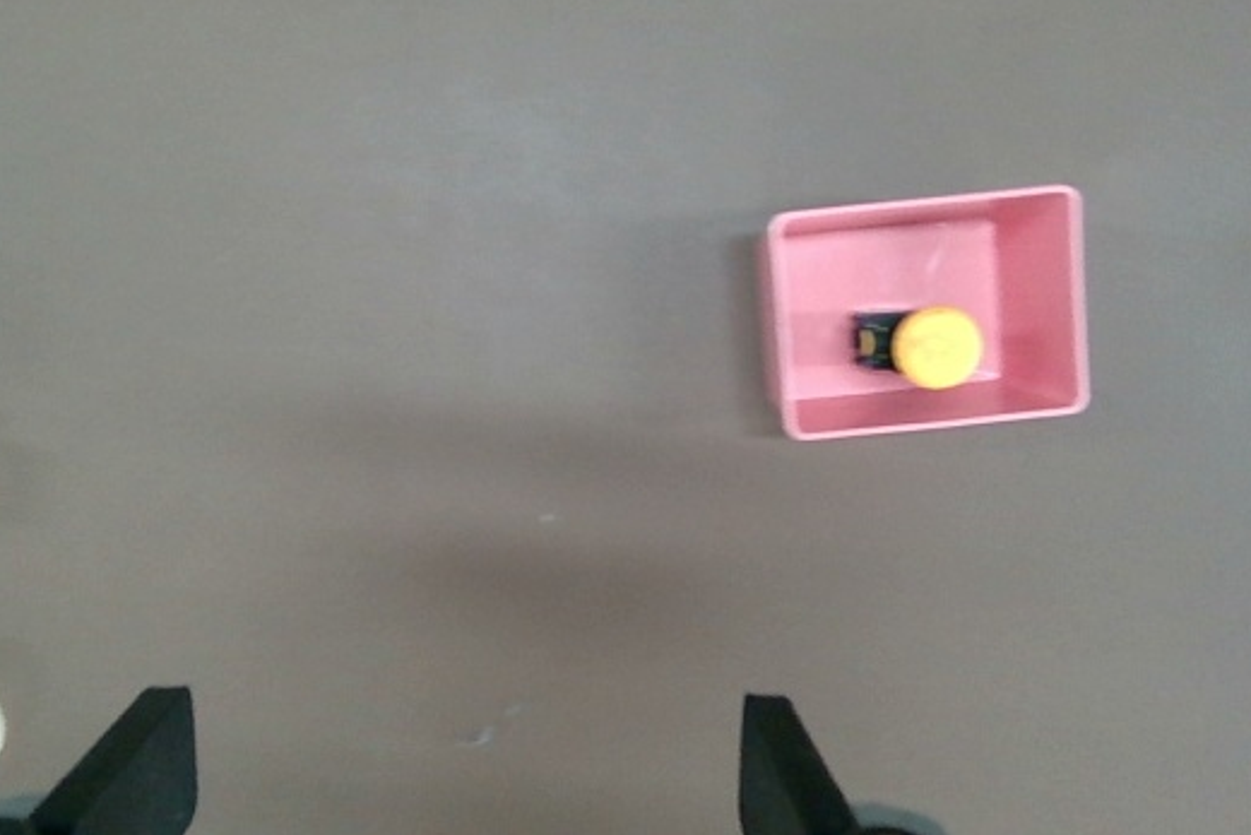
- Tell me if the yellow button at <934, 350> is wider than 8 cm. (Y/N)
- N.
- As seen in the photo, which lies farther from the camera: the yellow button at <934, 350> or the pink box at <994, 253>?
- The pink box, I'd say.
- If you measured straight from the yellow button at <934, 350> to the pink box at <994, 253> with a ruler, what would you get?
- About 0.113 m, straight-line.
